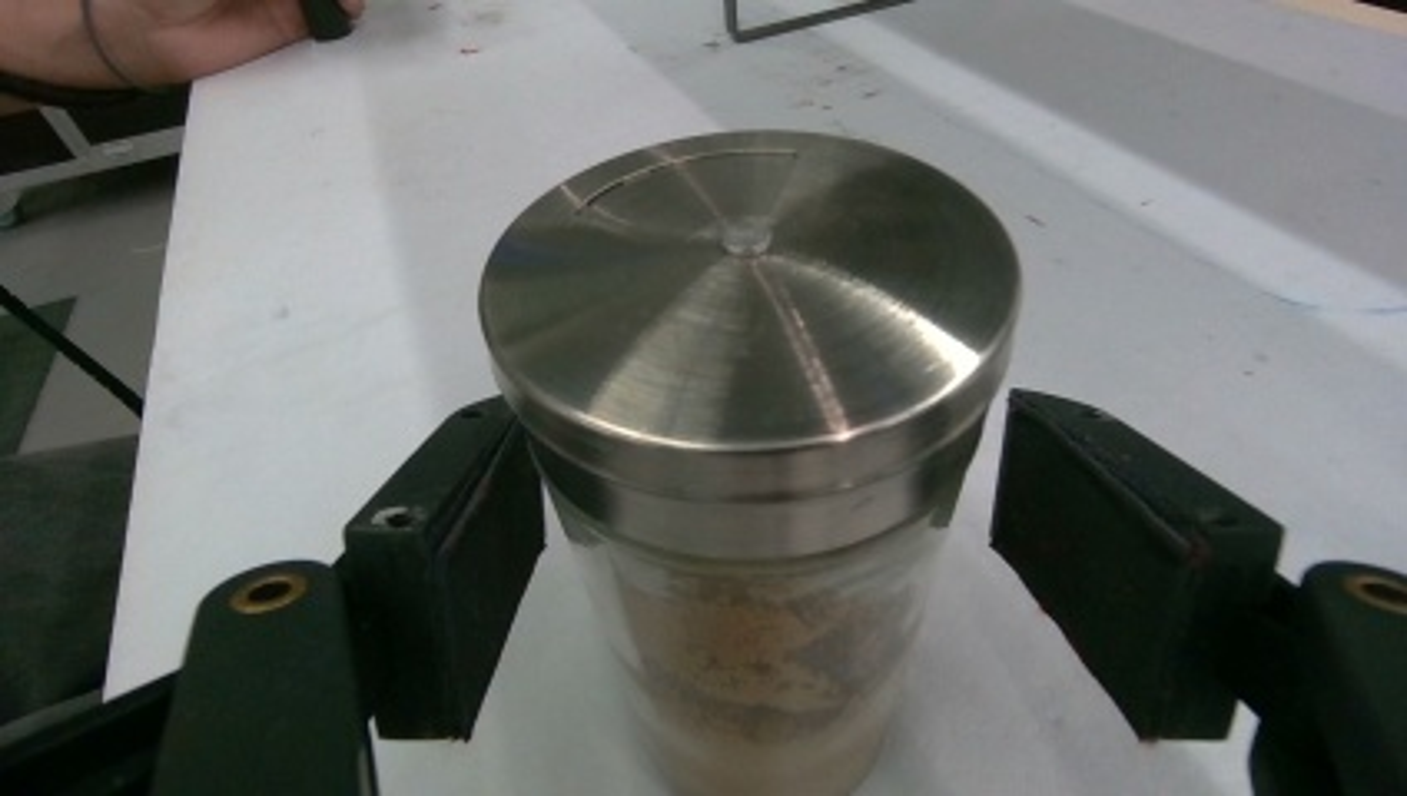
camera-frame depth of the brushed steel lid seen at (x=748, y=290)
The depth is 6.3 cm.
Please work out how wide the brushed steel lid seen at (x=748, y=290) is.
3.9 cm or so.
